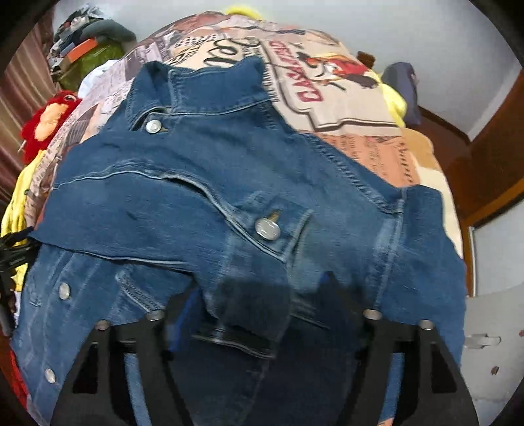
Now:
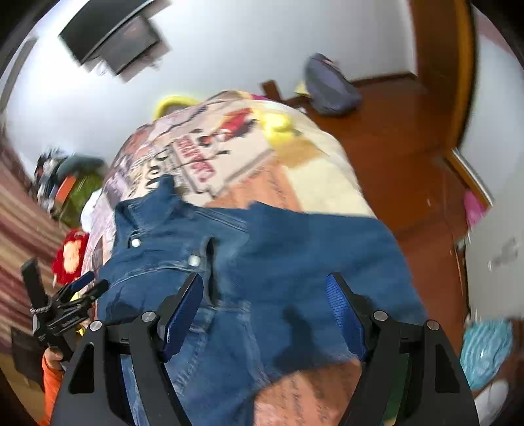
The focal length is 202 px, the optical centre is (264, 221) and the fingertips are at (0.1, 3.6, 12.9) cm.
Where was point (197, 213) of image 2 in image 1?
[302, 137]
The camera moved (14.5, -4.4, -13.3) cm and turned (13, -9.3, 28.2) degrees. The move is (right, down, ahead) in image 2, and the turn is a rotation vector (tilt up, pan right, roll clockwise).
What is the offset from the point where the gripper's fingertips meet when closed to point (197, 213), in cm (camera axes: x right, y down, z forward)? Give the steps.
Same point in image 1: (302, 137)
Lens distortion: small
With the camera's turn undone = (302, 137) rotated by (-13, 9.3, -28.2) degrees = (300, 169)
Shift in x = 300 - 197 = 103 px
Pixels from centre = 300 - 264 = 36 px
Depth = (focal length * move right - pixels from centre * move ahead) / shift = (202 * 14.5 - 36 * (-13.3)) / 103 = (2929 - (-478.8)) / 103 = 3407.8 / 103 = 33.1 cm
Right of the camera: about -11.3 cm
Down from the camera: about -1.3 cm
Offset = (right, down, depth) - fingertips = (-11.3, -1.3, 33.1) - (0.1, 3.6, 12.9) = (-11.4, -4.9, 20.2) cm
Is that point where the fingertips would close? no
